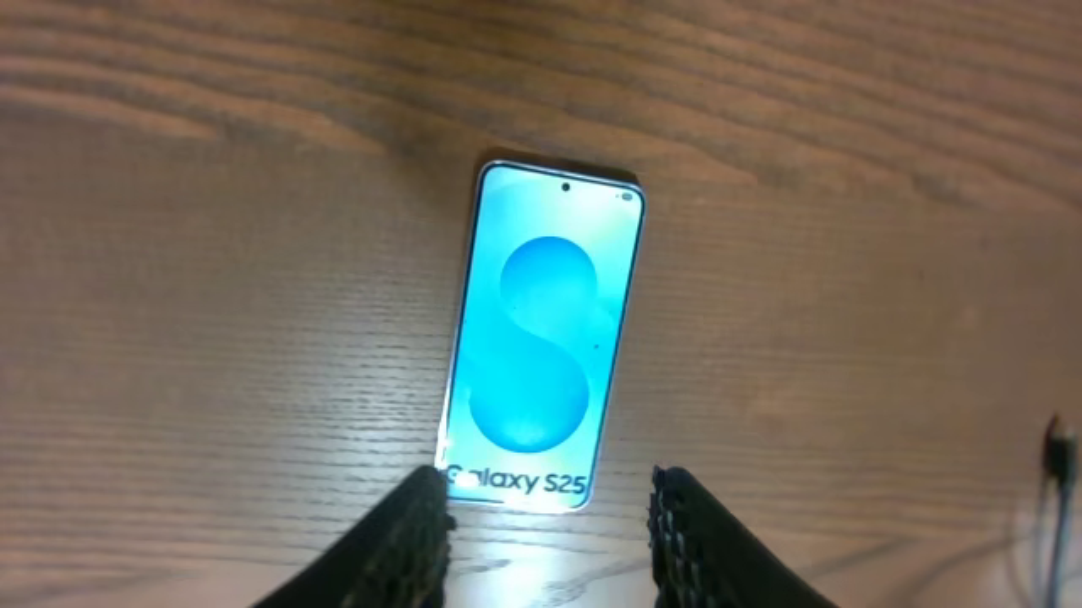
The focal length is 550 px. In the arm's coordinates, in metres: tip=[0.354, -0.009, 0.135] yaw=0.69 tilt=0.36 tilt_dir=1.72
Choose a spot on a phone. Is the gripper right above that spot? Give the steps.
Phone: at (558, 213)
Going straight down, the gripper lands at: (481, 338)
Offset right in the picture ≈ 0.032 m
Offset up in the picture ≈ 0.051 m
Picture right, in the arm's axes = (cos(yaw), sin(yaw)) = (cos(0.69), sin(0.69)) = (0.771, 0.637)
Picture up, in the arm's axes = (-sin(yaw), cos(yaw)) = (-0.637, 0.771)
Move = offset right × picture right + offset up × picture up = 0.032 × (0.771, 0.637) + 0.051 × (-0.637, 0.771) = (-0.008, 0.060) m
New position = tip + move = (0.354, -0.009) + (-0.008, 0.060) = (0.346, 0.051) m
Length of the move = √((-0.008)² + 0.060²) = 0.061 m
Lined up (within 0.02 m)? 0.061 ≥ 0.02, so no
